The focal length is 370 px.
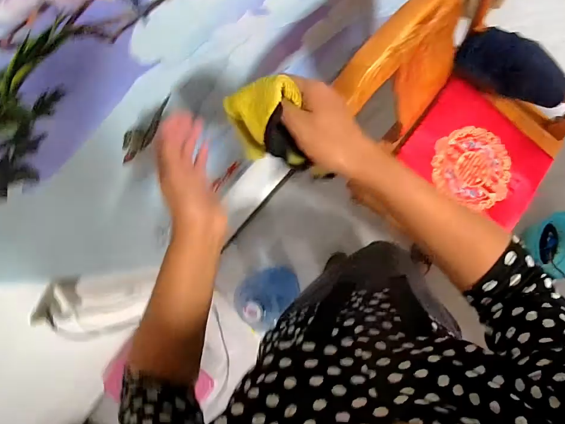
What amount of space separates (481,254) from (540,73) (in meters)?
0.70

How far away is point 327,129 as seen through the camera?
0.31 metres

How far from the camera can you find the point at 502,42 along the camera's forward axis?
2.368ft

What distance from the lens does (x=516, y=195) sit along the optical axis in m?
0.90

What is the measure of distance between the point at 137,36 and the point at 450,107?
84.7cm

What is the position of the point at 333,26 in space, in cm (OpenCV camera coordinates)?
(9.3, -38.4, 69.1)

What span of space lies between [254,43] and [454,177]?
677 millimetres

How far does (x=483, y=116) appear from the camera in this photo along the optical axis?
89.0cm

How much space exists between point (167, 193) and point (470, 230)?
30.1cm

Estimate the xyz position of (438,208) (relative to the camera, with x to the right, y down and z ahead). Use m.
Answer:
(0.138, -0.001, 0.308)

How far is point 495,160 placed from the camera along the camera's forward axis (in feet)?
2.98

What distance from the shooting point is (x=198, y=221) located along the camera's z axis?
0.37m

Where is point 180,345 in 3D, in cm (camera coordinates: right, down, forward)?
(-11.6, 14.4, 37.3)

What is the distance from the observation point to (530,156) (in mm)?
881

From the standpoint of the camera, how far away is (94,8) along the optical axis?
29.0cm

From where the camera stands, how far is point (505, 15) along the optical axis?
3.665 ft
